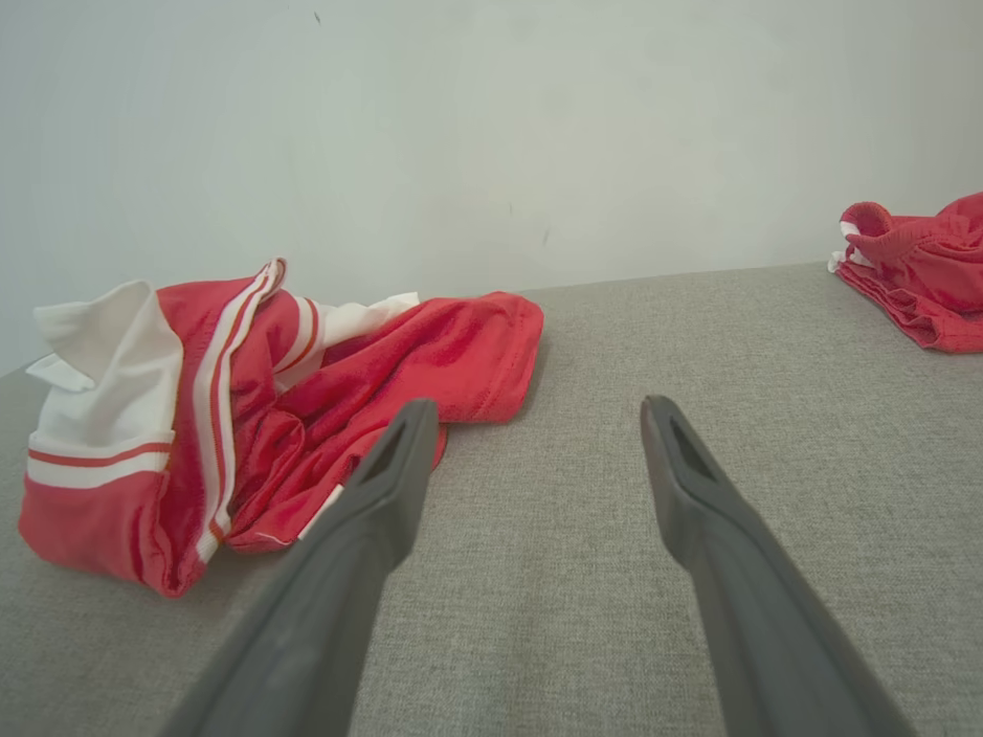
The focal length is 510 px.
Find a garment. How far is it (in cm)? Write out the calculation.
Location: (232, 384)
Edges: (28, 459), (529, 380)
Size in pixels = √((529 - 28)² + (459 - 380)²) = 507 px
Real size ≈ 22.5 cm
Depth = focal length × real size / size in pixels = 510 × 22.5 / 507 = 22.6 cm
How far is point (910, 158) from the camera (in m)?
0.50
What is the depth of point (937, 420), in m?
0.23
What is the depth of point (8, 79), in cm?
56.6
